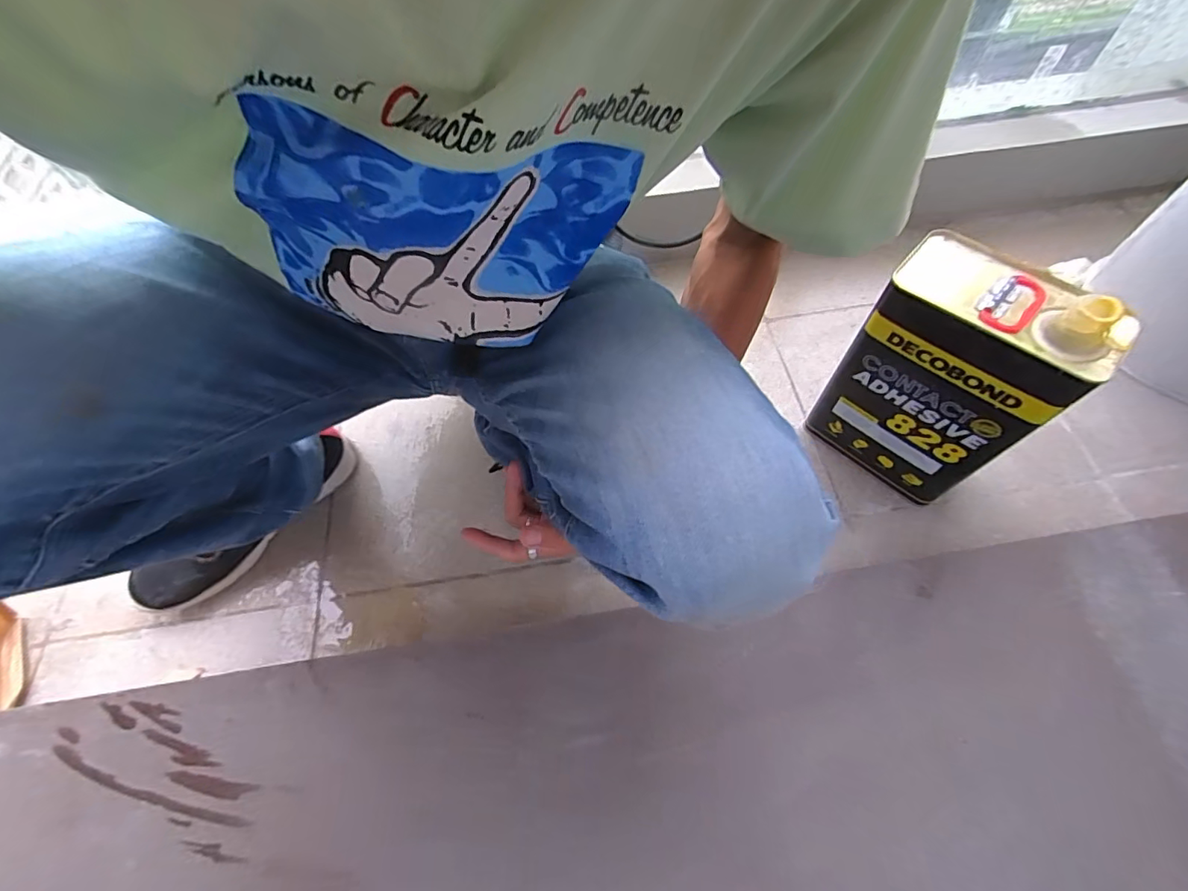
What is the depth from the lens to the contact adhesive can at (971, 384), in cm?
49.9
